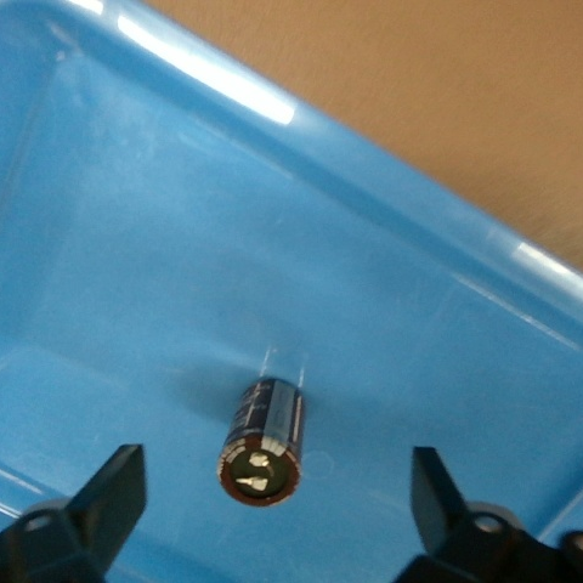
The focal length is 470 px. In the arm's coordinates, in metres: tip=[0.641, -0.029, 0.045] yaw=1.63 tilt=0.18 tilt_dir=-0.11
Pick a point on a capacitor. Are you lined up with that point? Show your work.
Capacitor: pixel (265, 440)
Where the gripper would land: (279, 467)
Error right in the image ≈ -0.004 m
Error up in the image ≈ 0.010 m
Image right, in the arm's axes = (cos(yaw), sin(yaw)) = (cos(1.63), sin(1.63)) = (-0.059, 0.998)
Image up, in the arm's axes = (-sin(yaw), cos(yaw)) = (-0.998, -0.059)
Move = error right × image right + error up × image up = -0.004 × (-0.059, 0.998) + 0.010 × (-0.998, -0.059) = (-0.010, -0.005) m
Target = tip + move = (0.641, -0.029) + (-0.010, -0.005) = (0.631, -0.034) m
Distance to move = √((-0.010)² + (-0.005)²) = 0.011 m
Lined up (within 0.02 m)? 0.011 < 0.02, so yes
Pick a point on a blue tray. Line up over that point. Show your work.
Blue tray: pixel (134, 243)
Where the gripper would land: (279, 467)
Error right in the image ≈ -0.061 m
Error up in the image ≈ 0.075 m
Image right, in the arm's axes = (cos(yaw), sin(yaw)) = (cos(1.63), sin(1.63)) = (-0.059, 0.998)
Image up, in the arm's axes = (-sin(yaw), cos(yaw)) = (-0.998, -0.059)
Move = error right × image right + error up × image up = -0.061 × (-0.059, 0.998) + 0.075 × (-0.998, -0.059) = (-0.071, -0.065) m
Target = tip + move = (0.641, -0.029) + (-0.071, -0.065) = (0.570, -0.094) m
Distance to move = √((-0.071)² + (-0.065)²) = 0.096 m
Lined up before moving (within 0.02 m)? 0.096 ≥ 0.02, so no
